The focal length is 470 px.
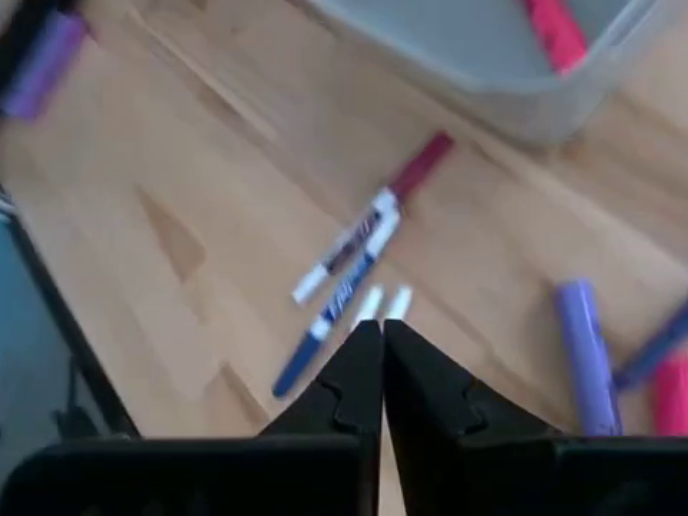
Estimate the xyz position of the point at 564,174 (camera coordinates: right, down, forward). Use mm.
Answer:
(118, -45, 249)

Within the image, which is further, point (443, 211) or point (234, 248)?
point (234, 248)

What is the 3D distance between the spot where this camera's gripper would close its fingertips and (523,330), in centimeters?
16.0

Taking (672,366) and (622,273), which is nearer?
(672,366)

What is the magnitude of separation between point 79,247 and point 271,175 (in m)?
0.213

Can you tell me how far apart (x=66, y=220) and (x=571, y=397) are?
1.451 ft

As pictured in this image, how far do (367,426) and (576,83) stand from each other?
18.2 cm

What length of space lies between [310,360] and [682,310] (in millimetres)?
198

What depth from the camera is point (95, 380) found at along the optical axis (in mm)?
380

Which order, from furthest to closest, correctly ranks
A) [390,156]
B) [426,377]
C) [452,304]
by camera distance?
[390,156] → [452,304] → [426,377]

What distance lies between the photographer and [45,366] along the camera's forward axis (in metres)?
0.411

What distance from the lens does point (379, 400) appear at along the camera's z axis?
68 millimetres

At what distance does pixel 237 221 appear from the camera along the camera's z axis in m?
0.344

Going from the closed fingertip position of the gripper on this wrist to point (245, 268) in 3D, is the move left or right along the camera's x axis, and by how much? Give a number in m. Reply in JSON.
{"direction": "left", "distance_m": 0.080}

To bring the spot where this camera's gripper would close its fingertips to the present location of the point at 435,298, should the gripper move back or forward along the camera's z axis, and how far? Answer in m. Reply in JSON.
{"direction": "forward", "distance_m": 0.158}

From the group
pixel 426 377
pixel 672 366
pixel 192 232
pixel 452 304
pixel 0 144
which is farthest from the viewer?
pixel 0 144

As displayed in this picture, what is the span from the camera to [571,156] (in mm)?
249

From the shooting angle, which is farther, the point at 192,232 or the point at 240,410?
the point at 192,232

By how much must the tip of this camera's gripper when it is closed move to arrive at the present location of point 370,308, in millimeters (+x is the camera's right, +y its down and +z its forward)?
(6, 12, 169)

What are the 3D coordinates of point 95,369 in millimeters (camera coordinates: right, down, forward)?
(-206, 92, 383)

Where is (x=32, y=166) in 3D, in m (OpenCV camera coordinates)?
(-0.325, -0.095, 0.480)

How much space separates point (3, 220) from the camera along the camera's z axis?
48.6 cm

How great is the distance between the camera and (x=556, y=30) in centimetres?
24.6

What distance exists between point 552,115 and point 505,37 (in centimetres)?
8.9

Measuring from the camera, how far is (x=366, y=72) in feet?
1.039

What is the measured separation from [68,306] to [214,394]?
189mm

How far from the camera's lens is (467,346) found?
25.5cm
